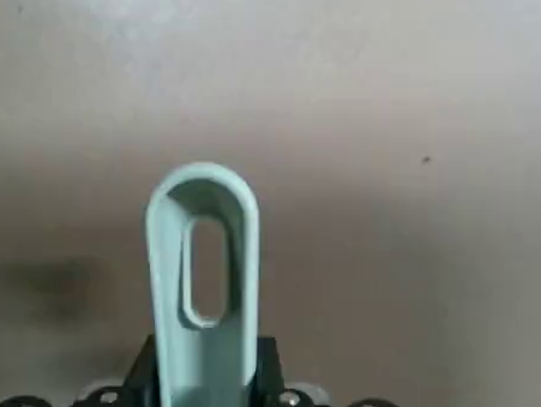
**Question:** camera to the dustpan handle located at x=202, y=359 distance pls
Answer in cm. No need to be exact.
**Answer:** 14

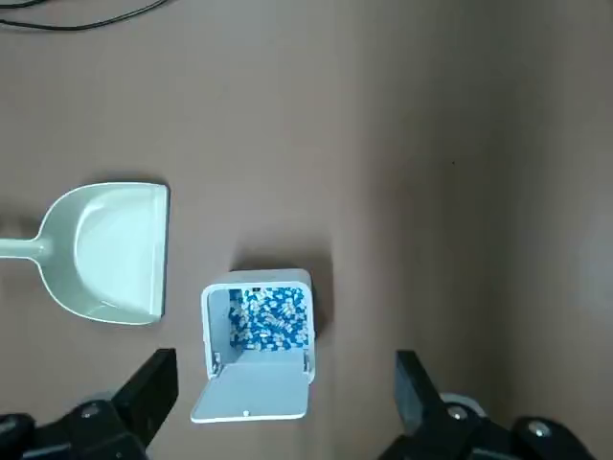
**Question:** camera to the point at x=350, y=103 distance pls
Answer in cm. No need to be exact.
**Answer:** 59

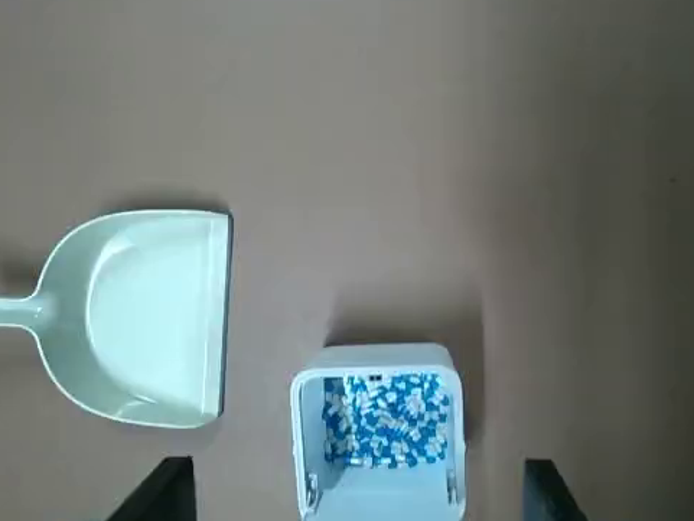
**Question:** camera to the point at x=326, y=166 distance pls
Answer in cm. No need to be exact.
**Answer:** 59

